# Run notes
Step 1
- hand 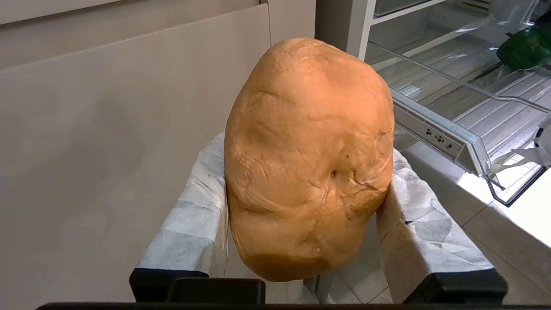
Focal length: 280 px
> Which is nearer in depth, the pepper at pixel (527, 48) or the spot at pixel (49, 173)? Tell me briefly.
Should be the spot at pixel (49, 173).
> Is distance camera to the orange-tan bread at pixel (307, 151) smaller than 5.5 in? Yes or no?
Yes
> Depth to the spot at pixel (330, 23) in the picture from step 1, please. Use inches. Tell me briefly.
Approximately 15.1 in.
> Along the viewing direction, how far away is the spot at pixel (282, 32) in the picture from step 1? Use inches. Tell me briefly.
I'd say 13.3 in.
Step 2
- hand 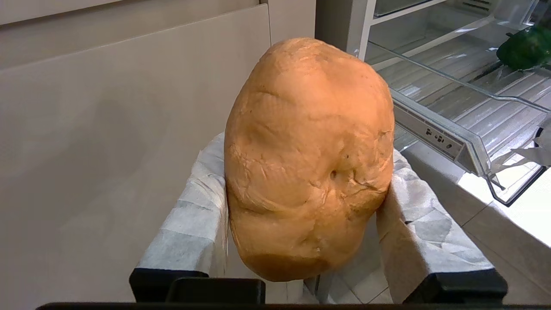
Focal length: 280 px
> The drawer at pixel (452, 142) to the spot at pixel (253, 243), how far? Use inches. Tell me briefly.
It comes to 14.9 in.
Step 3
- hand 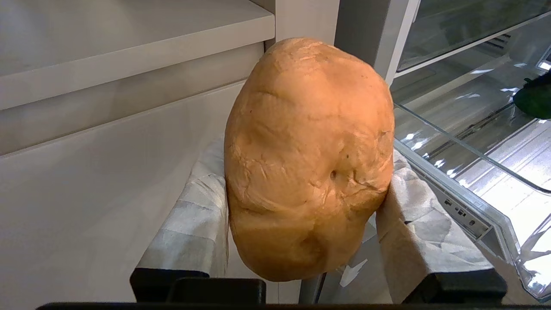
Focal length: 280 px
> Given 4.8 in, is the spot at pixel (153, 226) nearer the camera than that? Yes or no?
No
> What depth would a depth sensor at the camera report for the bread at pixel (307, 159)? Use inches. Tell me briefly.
I'd say 4.1 in.
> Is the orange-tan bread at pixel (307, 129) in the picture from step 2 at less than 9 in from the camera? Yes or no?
Yes
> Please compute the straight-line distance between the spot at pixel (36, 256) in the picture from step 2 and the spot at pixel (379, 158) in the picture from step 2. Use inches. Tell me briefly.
Just about 15.3 in.
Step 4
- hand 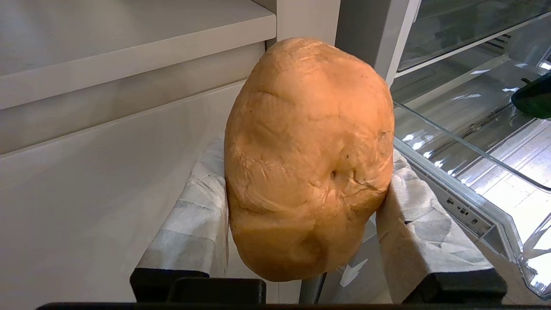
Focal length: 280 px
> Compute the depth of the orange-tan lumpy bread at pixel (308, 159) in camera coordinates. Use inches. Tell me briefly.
I'd say 4.0 in.
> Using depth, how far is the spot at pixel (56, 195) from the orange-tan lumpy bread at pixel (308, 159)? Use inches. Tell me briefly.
About 8.5 in apart.
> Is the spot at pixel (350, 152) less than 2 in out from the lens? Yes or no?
No
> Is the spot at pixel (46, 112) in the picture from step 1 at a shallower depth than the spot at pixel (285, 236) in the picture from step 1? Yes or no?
No
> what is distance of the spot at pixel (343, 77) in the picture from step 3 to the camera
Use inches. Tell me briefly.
Approximately 4.2 in.
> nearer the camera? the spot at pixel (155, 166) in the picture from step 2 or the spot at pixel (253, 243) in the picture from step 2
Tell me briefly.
The spot at pixel (253, 243) in the picture from step 2 is closest.
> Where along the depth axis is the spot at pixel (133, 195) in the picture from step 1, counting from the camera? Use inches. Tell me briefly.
Approximately 13.5 in.
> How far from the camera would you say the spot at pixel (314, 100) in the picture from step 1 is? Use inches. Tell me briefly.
About 3.7 in from the camera.
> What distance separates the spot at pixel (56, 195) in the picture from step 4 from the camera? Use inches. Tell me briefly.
Looks like 8.5 in.
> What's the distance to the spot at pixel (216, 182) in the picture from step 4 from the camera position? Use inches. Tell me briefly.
Approximately 4.5 in.
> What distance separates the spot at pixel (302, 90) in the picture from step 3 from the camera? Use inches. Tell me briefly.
It's about 4.0 in away.
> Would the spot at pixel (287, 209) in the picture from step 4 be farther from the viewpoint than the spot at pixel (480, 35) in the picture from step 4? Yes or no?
No
